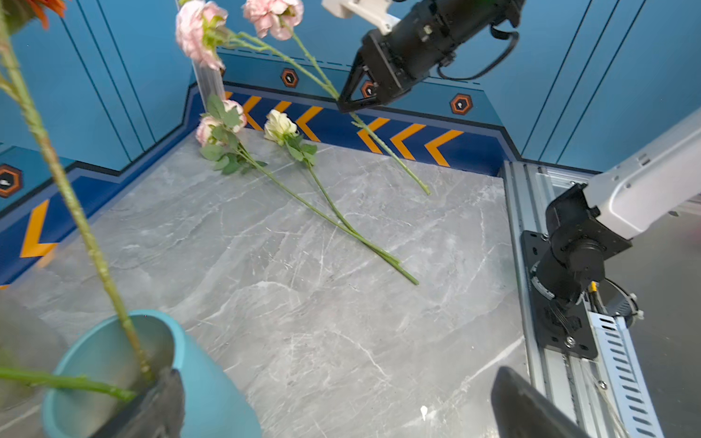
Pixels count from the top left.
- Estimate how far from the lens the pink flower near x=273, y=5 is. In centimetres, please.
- ~39.0 cm.
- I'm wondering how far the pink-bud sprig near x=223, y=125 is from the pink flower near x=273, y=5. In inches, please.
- ~13.5 in.
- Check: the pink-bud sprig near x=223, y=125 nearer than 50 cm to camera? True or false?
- False.
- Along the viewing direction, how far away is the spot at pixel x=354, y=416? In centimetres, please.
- ~36.5 cm.
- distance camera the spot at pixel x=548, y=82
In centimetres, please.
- ~60.5 cm.
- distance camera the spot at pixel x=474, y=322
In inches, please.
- ~17.8 in.
